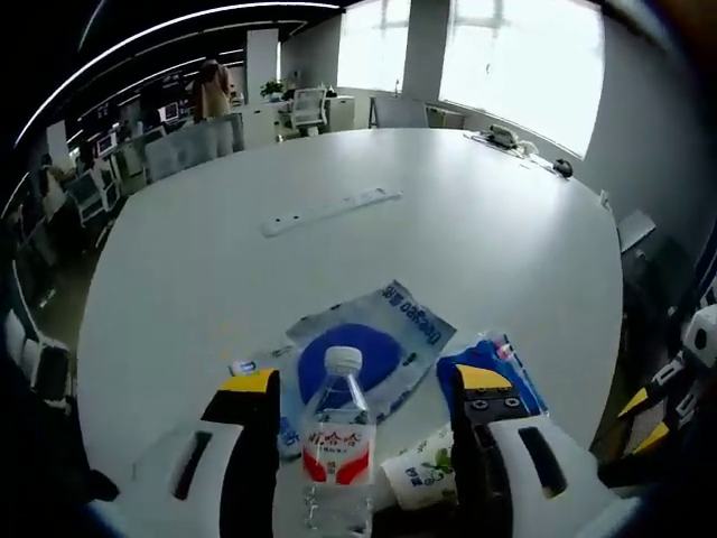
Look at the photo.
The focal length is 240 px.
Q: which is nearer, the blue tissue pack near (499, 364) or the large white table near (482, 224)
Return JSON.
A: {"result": "blue tissue pack"}
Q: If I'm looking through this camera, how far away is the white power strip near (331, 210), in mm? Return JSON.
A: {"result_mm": 434}
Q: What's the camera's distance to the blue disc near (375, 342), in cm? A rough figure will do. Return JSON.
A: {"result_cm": 24}
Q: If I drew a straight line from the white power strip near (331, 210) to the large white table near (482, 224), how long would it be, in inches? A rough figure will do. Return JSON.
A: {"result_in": 12}
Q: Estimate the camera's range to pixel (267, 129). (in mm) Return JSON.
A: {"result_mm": 2503}
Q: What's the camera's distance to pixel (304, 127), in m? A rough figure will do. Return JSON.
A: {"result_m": 2.76}
